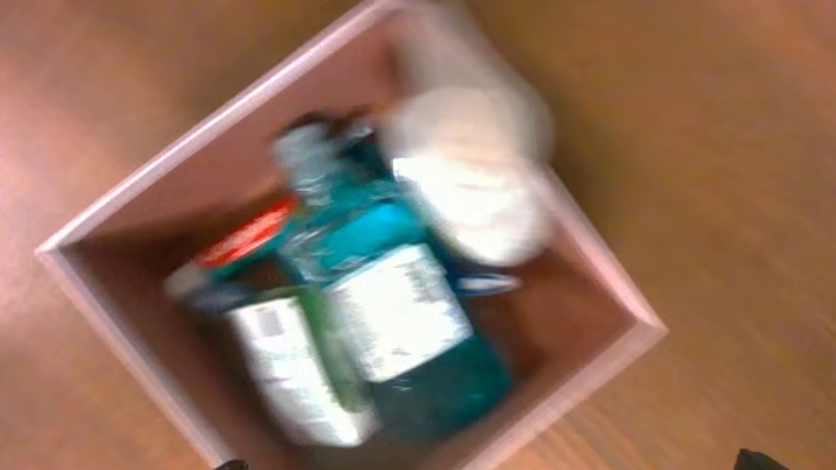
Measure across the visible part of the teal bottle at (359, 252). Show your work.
Actual span ≈ 18.1 cm
Opposite edges: (286, 134), (465, 425)
Span in pixels = √((465 − 286)² + (425 − 134)²) = 342 px
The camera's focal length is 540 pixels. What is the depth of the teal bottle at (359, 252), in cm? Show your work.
Depth = focal length × actual span ÷ span in pixels = 540 × 18.1 ÷ 342 = 28.6 cm
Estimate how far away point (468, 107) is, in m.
0.216
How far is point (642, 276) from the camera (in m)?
0.336
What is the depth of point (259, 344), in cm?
26.6
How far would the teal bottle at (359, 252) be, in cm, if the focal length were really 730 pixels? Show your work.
Depth = focal length × actual span ÷ span in pixels = 730 × 18.1 ÷ 342 = 38.6 cm
